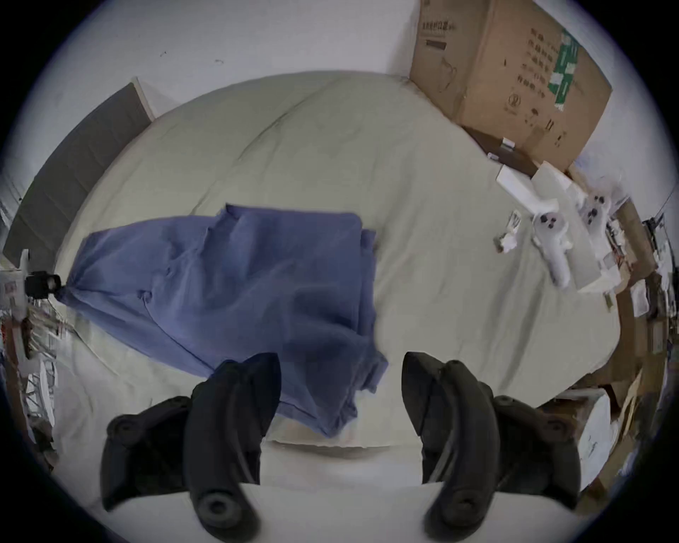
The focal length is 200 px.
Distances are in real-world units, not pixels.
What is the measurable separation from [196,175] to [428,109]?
1.886 ft

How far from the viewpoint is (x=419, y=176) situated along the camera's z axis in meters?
0.249

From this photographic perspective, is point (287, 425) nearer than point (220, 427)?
No

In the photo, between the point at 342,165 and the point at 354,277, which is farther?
the point at 342,165

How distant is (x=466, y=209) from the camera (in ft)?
0.751

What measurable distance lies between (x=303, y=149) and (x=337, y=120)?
12.6cm

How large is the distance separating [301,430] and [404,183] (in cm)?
29.4

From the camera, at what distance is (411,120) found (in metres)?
0.340

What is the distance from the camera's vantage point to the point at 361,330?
16.0 centimetres

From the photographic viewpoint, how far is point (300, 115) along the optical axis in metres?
0.334

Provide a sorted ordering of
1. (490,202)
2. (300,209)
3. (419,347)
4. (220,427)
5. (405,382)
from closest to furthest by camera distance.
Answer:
(220,427) → (405,382) → (419,347) → (300,209) → (490,202)

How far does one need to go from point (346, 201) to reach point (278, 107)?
374 mm

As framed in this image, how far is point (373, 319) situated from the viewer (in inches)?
6.58

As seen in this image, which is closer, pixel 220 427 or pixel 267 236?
pixel 220 427

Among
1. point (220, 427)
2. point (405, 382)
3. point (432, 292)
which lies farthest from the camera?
point (432, 292)

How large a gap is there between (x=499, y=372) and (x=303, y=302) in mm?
209

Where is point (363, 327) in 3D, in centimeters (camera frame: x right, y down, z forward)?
(1.9, 4.6, 16.1)

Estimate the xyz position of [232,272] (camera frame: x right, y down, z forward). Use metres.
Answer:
(-0.123, 0.001, 0.210)

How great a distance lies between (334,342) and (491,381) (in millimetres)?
163

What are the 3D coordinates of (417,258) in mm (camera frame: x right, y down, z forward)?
(79, -13, 193)

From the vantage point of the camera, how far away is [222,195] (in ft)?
0.754

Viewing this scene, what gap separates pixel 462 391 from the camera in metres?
0.064

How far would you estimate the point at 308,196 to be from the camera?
22.6 cm
